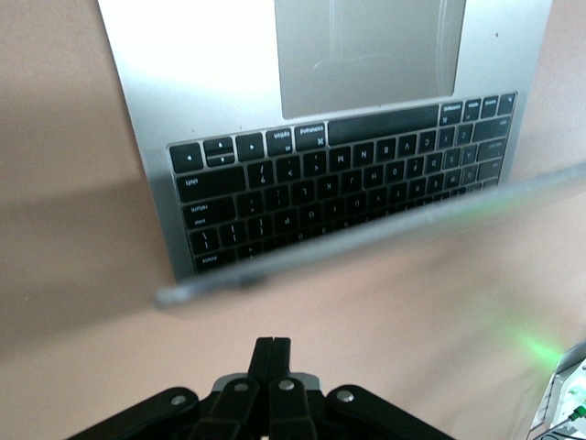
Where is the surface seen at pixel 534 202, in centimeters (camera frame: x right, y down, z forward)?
(24.7, -2.3, 36.5)

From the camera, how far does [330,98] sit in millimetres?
224

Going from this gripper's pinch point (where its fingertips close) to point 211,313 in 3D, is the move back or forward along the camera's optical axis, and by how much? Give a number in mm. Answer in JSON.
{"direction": "forward", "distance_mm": 98}

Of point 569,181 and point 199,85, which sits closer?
point 199,85

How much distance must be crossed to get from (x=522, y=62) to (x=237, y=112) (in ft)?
0.763

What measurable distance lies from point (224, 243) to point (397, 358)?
261 mm

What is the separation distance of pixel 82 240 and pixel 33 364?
3.65 inches

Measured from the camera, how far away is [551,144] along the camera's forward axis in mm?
336

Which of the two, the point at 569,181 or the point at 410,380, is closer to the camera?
the point at 569,181

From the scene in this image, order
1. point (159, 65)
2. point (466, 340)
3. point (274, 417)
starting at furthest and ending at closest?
point (466, 340)
point (159, 65)
point (274, 417)

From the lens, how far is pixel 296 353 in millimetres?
319

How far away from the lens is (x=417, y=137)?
0.873 feet

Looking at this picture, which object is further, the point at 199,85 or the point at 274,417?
the point at 199,85

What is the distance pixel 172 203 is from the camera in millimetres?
212

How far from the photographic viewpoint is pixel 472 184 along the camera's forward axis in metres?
0.312

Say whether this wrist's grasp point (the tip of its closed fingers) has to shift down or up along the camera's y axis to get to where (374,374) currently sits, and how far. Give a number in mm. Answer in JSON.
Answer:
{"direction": "down", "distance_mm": 101}

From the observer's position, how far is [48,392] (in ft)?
0.776

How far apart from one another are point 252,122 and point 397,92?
10.5cm

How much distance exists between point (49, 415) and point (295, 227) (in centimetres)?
21.5

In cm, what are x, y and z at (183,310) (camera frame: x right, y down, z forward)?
(-8.0, 6.1, 25.2)

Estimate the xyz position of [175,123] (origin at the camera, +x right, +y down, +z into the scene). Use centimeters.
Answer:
(-6.6, -5.5, 19.4)

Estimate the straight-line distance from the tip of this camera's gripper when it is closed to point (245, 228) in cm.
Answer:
9.8

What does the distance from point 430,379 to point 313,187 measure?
1.094 feet

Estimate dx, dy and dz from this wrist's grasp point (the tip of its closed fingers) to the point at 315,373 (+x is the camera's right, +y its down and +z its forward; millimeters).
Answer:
(29, 82, 178)

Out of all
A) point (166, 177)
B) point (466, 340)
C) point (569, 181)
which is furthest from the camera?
point (466, 340)

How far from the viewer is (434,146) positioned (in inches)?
10.83

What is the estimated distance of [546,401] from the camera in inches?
25.72
